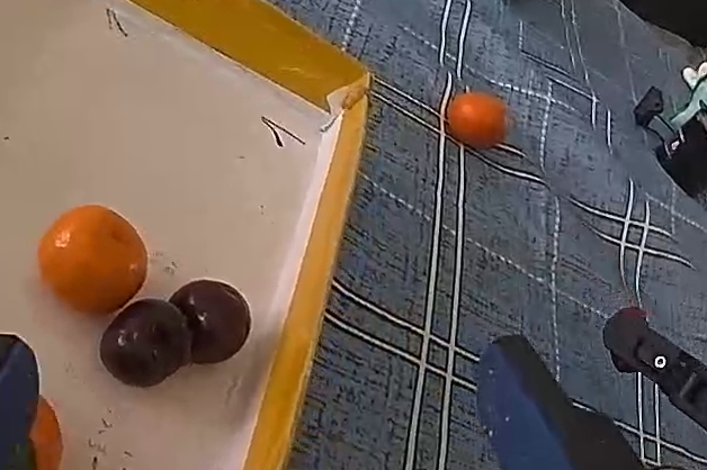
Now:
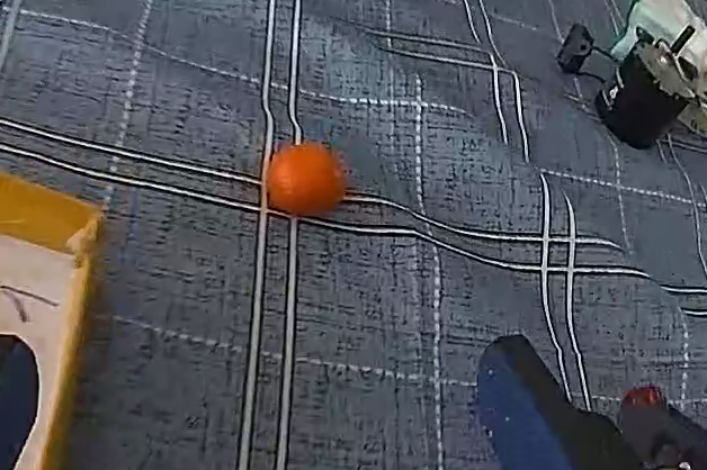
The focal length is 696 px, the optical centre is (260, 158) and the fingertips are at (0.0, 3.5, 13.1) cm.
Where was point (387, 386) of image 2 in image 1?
[523, 279]
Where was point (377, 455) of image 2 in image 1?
[517, 324]
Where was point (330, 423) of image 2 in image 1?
[487, 290]
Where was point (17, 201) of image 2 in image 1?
[304, 52]
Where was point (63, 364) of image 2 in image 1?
[326, 181]
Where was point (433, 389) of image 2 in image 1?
[551, 293]
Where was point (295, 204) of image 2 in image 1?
[470, 132]
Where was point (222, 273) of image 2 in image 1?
[416, 164]
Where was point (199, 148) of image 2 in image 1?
[399, 77]
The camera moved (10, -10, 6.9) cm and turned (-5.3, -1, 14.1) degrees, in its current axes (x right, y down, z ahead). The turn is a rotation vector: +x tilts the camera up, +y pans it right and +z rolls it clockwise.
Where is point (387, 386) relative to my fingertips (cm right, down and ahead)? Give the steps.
Same point in image 1: (523, 279)
Lens distortion: large, but it has little effect on this depth
With the camera's turn undone = (523, 279) rotated by (5.3, 1, -14.1) degrees = (549, 146)
Shift in y = 146 - 386 = -240 px
Pixels from centre = 146 - 158 = -12 px
Depth = (focal length * move down - pixels from centre * move ahead) / shift = (696 * (-10) - (-12) * 6.9) / (-240) = (-6960 - (-82.8)) / (-240) = -6877.2 / (-240) = 28.7 cm
Right of the camera ~ 5.5 cm
Down from the camera ~ 9.9 cm
Offset = (right, down, depth) - fingertips = (5.5, 9.9, 28.7) - (0.0, 3.5, 13.1) = (5.5, 6.4, 15.6) cm
If I closed now, would that point be between the fingertips? no
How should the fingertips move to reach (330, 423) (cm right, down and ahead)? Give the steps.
Same point in image 1: (487, 290)
Lens distortion: large, but it has little effect on this depth
With the camera's turn undone = (487, 290) rotated by (5.3, 1, -14.1) degrees = (516, 165)
Shift in y = 165 - 423 = -258 px
Pixels from centre = 165 - 158 = 7 px
Depth = (focal length * move down - pixels from centre * move ahead) / shift = (696 * (-10) - 7 * 6.9) / (-258) = (-6960 - 48.3) / (-258) = -7008.3 / (-258) = 27.2 cm
Right of the camera ~ 2.9 cm
Down from the camera ~ 11.0 cm
Offset = (right, down, depth) - fingertips = (2.9, 11.0, 27.2) - (0.0, 3.5, 13.1) = (2.9, 7.5, 14.1) cm
If I closed now, would that point be between the fingertips? no
